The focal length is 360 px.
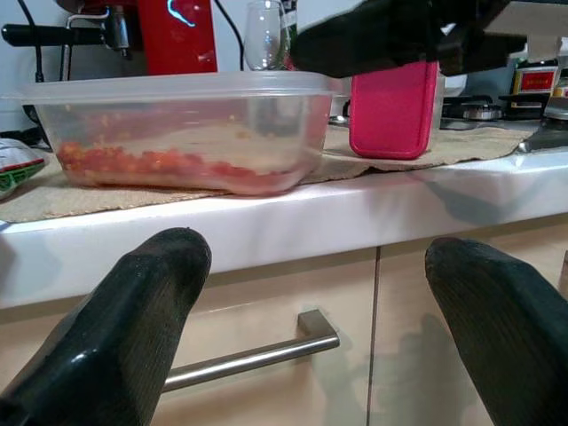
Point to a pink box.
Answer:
[392,108]

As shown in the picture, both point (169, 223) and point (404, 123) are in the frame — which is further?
point (404, 123)

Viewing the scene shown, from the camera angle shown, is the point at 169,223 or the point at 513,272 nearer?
the point at 513,272

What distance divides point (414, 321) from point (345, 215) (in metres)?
0.13

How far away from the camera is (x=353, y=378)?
279 millimetres

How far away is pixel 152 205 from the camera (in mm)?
181

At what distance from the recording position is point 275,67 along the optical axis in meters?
0.64

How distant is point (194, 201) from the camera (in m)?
0.19

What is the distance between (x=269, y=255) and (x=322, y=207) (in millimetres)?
40

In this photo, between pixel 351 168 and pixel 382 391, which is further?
pixel 382 391

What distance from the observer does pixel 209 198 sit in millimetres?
191

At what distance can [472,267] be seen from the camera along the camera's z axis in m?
0.08

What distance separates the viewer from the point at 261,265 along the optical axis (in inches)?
7.98

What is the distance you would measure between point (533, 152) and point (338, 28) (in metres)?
0.23

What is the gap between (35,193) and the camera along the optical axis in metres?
0.20

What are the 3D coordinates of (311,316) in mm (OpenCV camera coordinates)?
(16, 68, 240)

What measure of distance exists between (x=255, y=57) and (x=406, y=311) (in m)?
0.52

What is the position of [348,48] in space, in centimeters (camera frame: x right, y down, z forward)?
(3.2, -8.8, 19.0)
